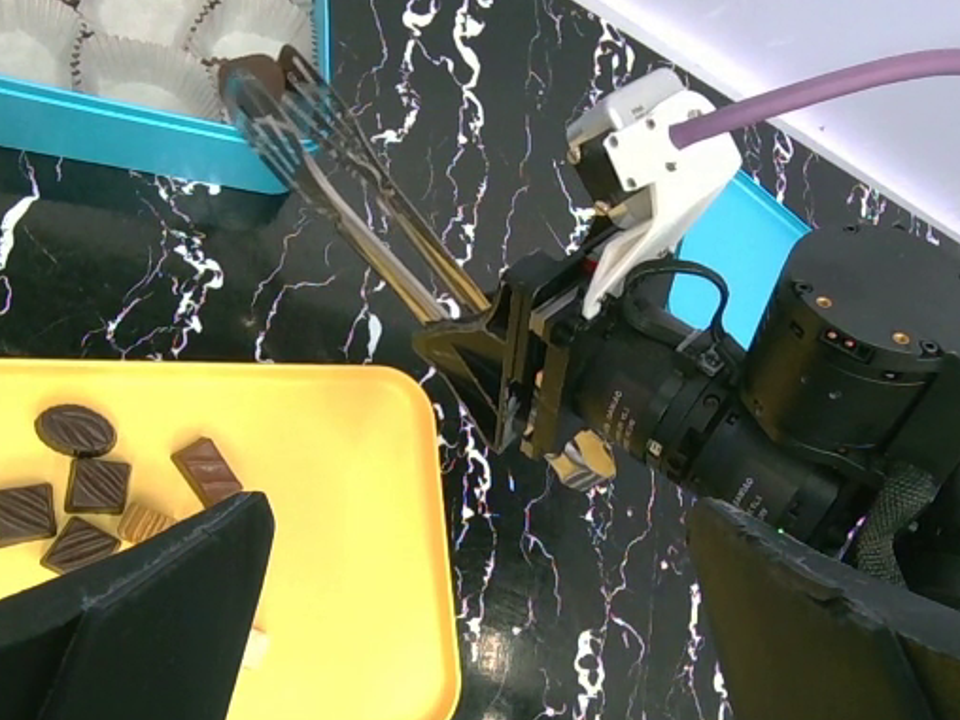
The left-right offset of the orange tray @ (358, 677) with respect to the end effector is 2.8 inches to the left.
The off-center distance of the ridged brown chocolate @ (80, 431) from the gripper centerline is 7.8 inches to the left.
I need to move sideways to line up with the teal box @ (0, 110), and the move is 9.1 inches to the left.
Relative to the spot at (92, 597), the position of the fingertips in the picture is higher.
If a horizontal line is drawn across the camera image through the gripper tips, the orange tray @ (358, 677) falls below it.
